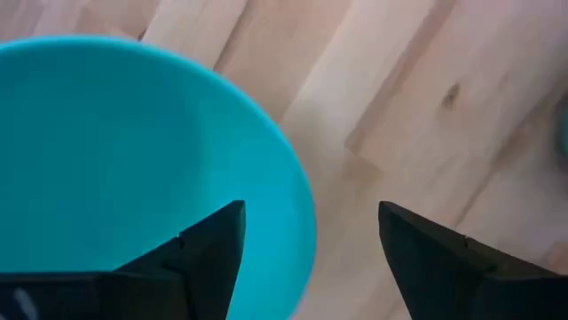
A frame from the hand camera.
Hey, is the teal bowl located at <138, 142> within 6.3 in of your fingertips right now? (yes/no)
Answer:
Yes
